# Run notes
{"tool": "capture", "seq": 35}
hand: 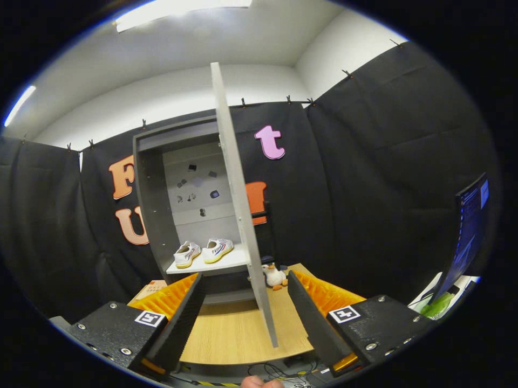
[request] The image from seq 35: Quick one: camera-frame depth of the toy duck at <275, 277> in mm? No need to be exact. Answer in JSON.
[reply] {"value_mm": 841}
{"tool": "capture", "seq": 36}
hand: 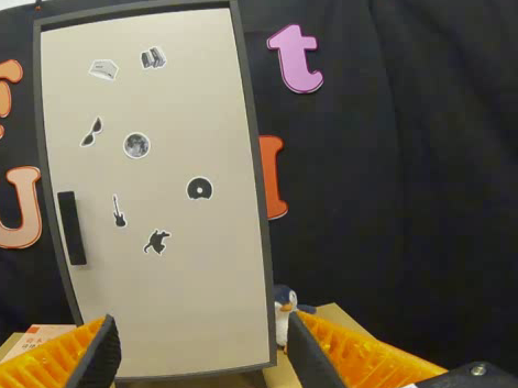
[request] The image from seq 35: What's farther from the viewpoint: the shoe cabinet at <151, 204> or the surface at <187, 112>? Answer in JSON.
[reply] {"value": "surface at <187, 112>"}
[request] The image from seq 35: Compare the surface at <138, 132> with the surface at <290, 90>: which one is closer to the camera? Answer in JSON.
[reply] {"value": "surface at <138, 132>"}
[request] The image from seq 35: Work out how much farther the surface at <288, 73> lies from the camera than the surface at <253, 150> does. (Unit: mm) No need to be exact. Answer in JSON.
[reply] {"value_mm": 478}
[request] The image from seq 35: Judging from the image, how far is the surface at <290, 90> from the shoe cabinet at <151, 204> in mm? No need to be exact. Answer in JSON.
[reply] {"value_mm": 1864}
